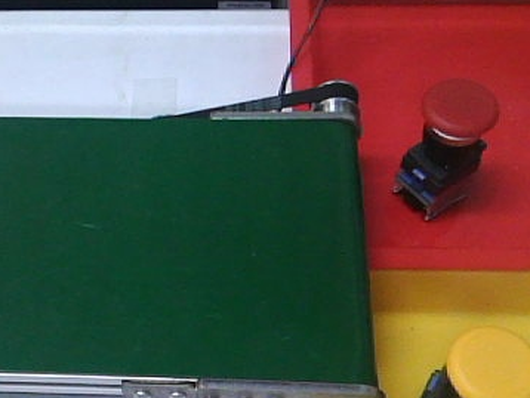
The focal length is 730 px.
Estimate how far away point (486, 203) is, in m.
0.434
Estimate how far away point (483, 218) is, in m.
0.430
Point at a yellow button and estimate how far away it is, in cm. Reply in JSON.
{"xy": [493, 369], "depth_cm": 30.2}
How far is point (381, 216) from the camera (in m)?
0.434
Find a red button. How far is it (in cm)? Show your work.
Location: (461, 110)
Opposite edges: (426, 94), (495, 124)
Apparent size = sqrt((495 - 426)^2 + (124 - 94)^2) = 75 px
True size: about 3.7 cm
Distance from the camera = focal length * true size / apparent size = 730 * 3.7 / 75 = 36.0 cm
